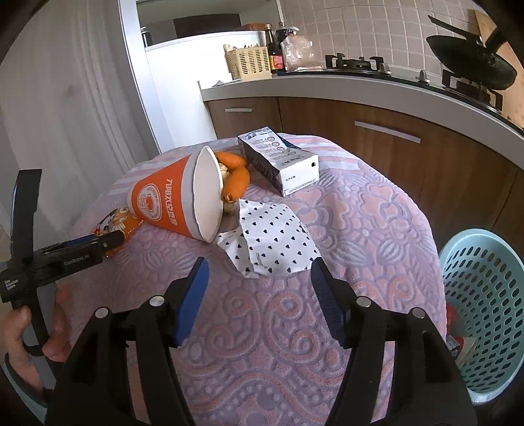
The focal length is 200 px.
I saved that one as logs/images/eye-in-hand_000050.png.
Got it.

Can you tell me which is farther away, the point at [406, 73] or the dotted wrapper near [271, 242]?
point at [406, 73]
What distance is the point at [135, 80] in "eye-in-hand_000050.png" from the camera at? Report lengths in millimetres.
492
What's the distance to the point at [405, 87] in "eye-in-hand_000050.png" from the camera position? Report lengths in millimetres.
226
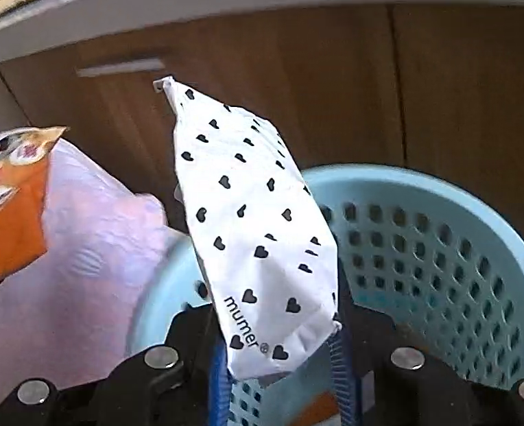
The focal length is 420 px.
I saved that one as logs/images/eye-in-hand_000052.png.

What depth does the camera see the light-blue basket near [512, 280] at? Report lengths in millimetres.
236
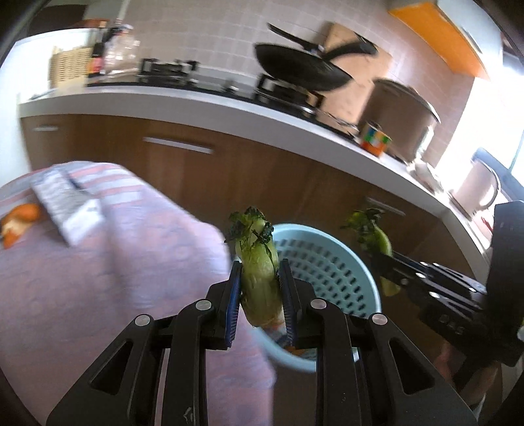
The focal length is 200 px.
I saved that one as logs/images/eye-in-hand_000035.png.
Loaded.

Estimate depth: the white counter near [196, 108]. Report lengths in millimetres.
299
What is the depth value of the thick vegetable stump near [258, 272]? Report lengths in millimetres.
106
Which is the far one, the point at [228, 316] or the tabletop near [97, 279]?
tabletop near [97, 279]
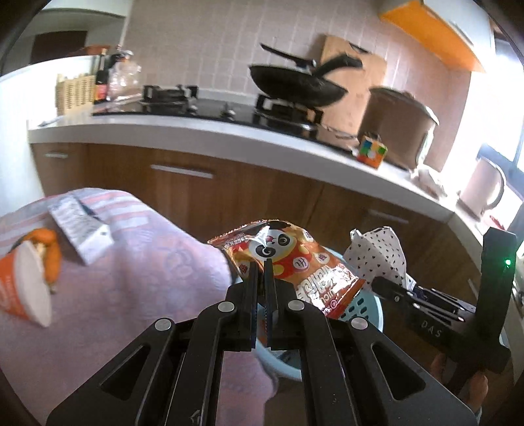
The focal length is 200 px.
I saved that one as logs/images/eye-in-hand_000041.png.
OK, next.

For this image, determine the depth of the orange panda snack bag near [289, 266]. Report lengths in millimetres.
132
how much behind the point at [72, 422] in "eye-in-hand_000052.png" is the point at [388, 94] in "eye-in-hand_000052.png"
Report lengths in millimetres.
278
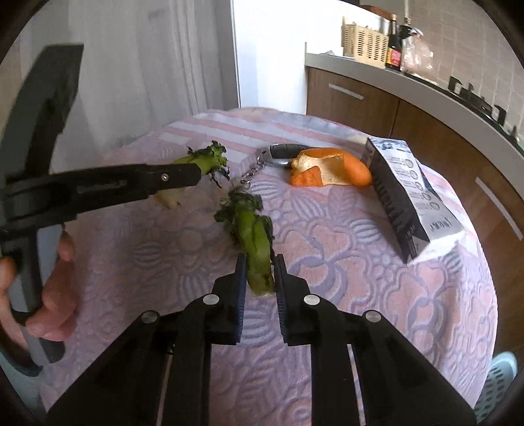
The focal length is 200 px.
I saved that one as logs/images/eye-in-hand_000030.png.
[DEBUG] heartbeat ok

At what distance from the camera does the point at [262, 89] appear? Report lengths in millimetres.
584
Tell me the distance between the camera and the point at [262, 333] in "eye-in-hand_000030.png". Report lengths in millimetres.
110
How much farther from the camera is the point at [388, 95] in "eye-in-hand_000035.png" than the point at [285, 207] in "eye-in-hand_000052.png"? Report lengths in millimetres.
347
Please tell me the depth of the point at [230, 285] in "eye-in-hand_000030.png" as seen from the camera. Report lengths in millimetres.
90
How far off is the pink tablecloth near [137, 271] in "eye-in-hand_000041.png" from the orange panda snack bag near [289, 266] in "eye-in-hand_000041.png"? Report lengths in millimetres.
186
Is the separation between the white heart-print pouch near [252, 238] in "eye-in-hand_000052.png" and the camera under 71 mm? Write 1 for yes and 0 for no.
0
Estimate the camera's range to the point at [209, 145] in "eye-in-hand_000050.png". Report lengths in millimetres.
397
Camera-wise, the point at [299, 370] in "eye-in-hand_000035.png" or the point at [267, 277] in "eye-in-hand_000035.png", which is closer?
point at [267, 277] in "eye-in-hand_000035.png"
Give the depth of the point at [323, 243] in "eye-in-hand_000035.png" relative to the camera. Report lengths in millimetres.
398
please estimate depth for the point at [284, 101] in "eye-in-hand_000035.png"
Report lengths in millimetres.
487
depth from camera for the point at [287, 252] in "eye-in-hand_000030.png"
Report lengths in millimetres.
148
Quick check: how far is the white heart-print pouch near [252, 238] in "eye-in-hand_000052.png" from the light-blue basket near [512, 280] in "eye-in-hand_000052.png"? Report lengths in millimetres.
217
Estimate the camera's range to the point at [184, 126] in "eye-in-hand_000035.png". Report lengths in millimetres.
327
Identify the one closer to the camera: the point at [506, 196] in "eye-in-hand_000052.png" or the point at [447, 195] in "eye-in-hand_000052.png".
point at [447, 195] in "eye-in-hand_000052.png"
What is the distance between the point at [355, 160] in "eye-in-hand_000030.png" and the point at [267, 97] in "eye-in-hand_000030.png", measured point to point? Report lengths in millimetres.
570
